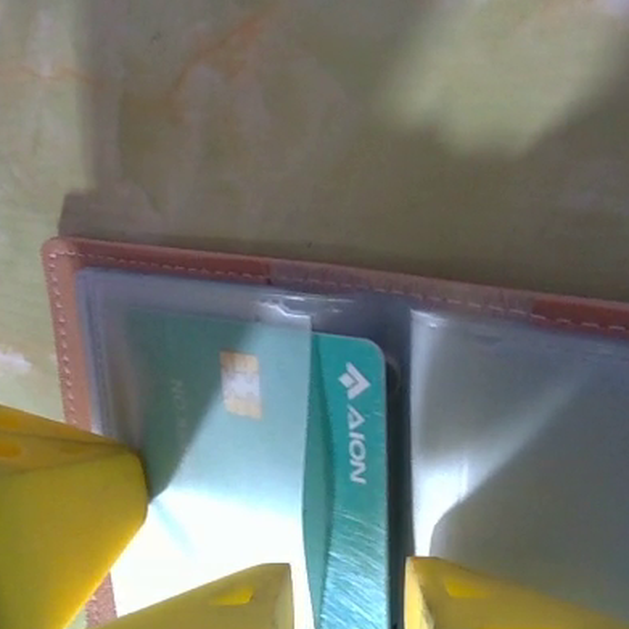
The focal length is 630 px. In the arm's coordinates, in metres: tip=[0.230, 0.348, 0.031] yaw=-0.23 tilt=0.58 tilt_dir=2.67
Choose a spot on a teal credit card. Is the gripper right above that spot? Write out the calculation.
Teal credit card: at (345, 468)
Where the gripper would land: (378, 559)
Gap right in the picture: about -0.007 m
Gap up in the picture: about 0.015 m
Picture right, in the arm's axes = (cos(yaw), sin(yaw)) = (cos(-0.23), sin(-0.23)) = (0.974, -0.228)
Picture up, in the arm's axes = (-sin(yaw), cos(yaw)) = (0.228, 0.974)
Move = gap right * picture right + gap up * picture up = -0.007 * (0.974, -0.228) + 0.015 * (0.228, 0.974) = (-0.003, 0.016) m
New position = tip + move = (0.230, 0.348) + (-0.003, 0.016) = (0.227, 0.364) m
Length of the move = sqrt((-0.003)^2 + 0.016^2) = 0.016 m
Lined up (within 0.02 m)? 0.016 < 0.02, so yes
